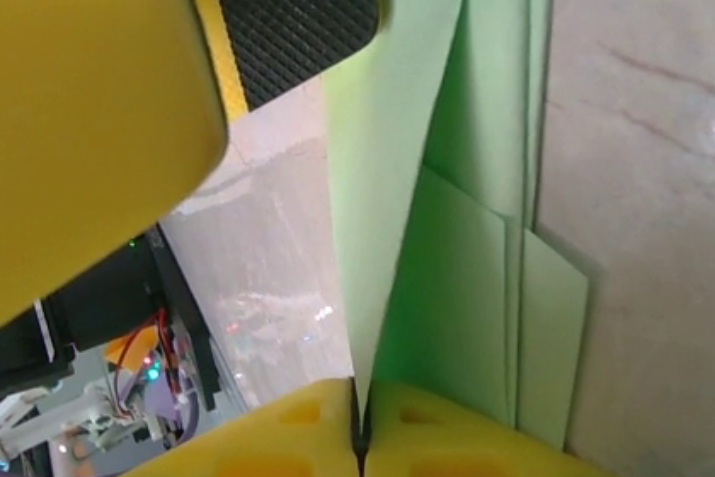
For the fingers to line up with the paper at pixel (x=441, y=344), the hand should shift 1 cm right.
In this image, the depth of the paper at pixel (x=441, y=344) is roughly 8 cm.
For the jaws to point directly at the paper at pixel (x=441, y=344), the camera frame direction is up.
